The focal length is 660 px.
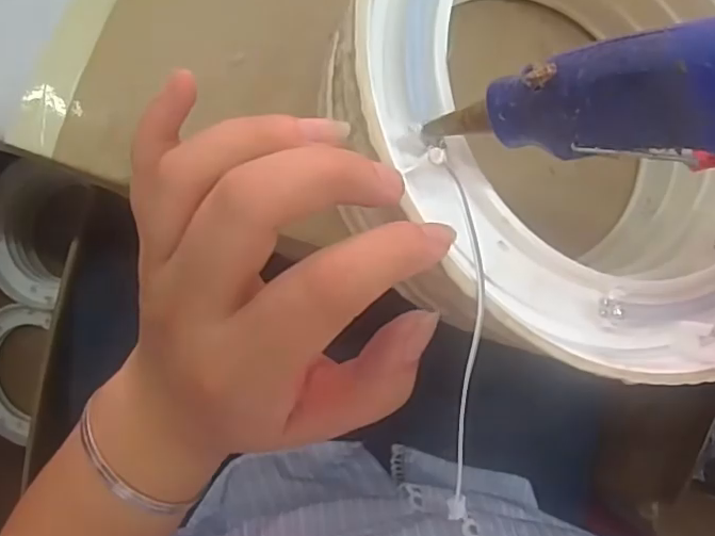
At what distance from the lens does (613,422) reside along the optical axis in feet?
1.786

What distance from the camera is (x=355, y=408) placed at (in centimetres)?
18.0

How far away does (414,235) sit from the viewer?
16.3 centimetres

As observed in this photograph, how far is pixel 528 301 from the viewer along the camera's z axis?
0.211 metres

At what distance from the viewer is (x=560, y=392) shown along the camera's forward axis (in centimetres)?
55.8

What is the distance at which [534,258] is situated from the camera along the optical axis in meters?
0.213

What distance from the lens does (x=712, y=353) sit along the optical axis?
0.681ft

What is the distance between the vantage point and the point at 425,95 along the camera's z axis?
0.202m

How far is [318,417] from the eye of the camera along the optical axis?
186 millimetres
